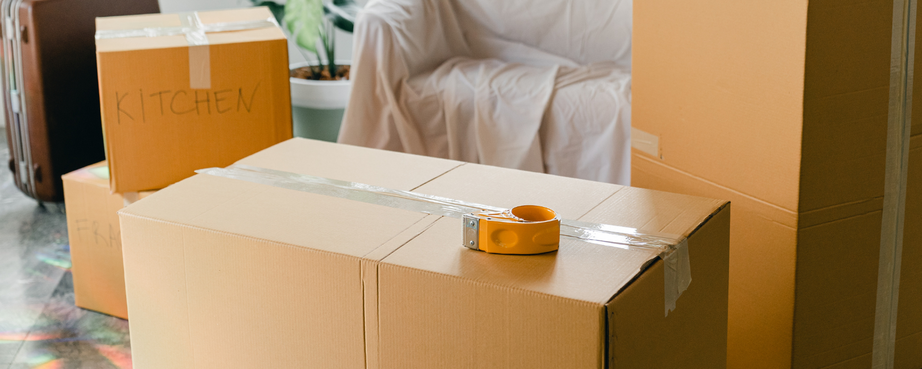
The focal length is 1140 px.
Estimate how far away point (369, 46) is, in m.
2.801
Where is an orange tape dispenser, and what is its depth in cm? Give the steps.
Pixel: (513, 230)
Endpoints: (464, 232), (560, 230)
Apparent size = sqrt((560 - 464)**2 + (232 - 230)**2) = 96 px
Actual size ~ 11.1 cm
Depth = focal length * actual size / apparent size = 1140 * 11.1 / 96 = 131.8 cm
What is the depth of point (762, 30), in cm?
151.6
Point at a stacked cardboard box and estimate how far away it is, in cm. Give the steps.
Pixel: (190, 95)
Endpoints: (104, 128), (286, 58)
Apparent size = sqrt((286 - 104)**2 + (128 - 58)**2) = 195 px
Actual size ~ 35.2 cm
Depth = focal length * actual size / apparent size = 1140 * 35.2 / 195 = 205.8 cm
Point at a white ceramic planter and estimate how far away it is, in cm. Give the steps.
Pixel: (320, 90)
Endpoints: (291, 87), (348, 92)
Apparent size = sqrt((348 - 291)**2 + (92 - 87)**2) = 57 px
Actual size ~ 14.8 cm
Depth = focal length * actual size / apparent size = 1140 * 14.8 / 57 = 296.0 cm
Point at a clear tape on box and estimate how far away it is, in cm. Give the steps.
Pixel: (457, 209)
Endpoints: (199, 172), (690, 264)
Apparent size = sqrt((690 - 199)**2 + (264 - 172)**2) = 500 px
Actual size ~ 61.3 cm
Depth = focal length * actual size / apparent size = 1140 * 61.3 / 500 = 139.8 cm
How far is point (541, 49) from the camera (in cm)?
313.8
